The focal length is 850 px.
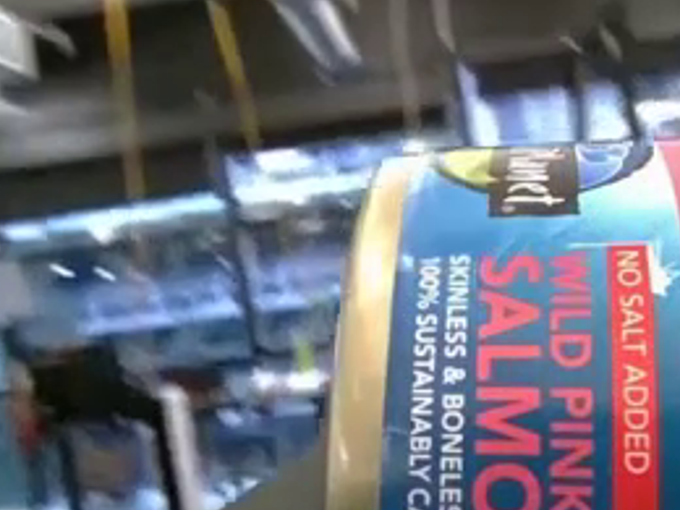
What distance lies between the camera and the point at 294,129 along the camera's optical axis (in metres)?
4.762

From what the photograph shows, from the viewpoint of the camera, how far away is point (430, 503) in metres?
0.071

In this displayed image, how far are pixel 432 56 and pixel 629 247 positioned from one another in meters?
4.770

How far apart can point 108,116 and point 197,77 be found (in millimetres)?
523

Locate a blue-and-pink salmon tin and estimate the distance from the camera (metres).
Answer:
(589, 474), 0.070 metres

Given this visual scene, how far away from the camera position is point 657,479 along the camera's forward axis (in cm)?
6.8

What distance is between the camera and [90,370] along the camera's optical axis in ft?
12.326

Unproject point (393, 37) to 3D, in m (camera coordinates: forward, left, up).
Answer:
(4.727, -0.308, 1.184)

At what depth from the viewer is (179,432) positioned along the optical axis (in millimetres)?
3498

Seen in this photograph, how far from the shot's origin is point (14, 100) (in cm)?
486.6

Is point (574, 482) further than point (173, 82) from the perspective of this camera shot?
No

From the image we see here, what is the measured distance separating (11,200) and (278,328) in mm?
1598

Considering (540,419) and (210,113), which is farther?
(210,113)

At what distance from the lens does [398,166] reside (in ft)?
0.313

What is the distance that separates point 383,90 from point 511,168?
4.726m

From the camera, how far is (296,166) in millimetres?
4717

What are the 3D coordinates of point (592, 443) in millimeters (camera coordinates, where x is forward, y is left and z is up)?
(70, -22, -16)
